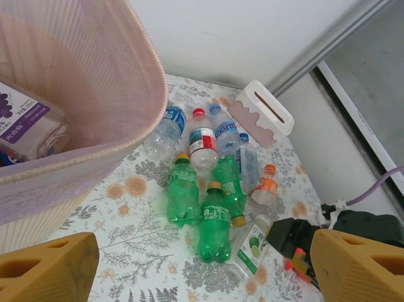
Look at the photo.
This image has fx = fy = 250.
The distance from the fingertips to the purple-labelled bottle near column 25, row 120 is 25.0 cm.
